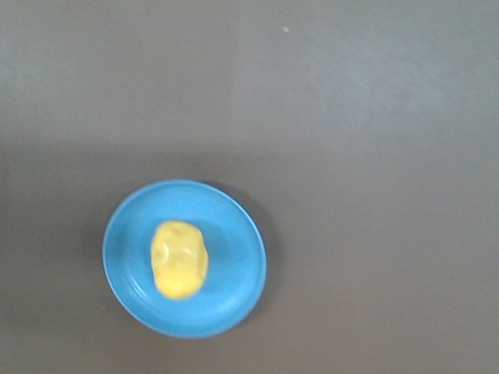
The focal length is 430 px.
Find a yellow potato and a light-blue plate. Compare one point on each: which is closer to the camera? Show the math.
Yellow potato: pixel (179, 254), depth ≈ 47.2 cm
Light-blue plate: pixel (231, 291), depth ≈ 53.3 cm
Compare the depths: 47.2 < 53.3
Closer to the camera: yellow potato
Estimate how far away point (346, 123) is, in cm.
47.5
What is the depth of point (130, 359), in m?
0.59
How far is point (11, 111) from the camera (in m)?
0.51
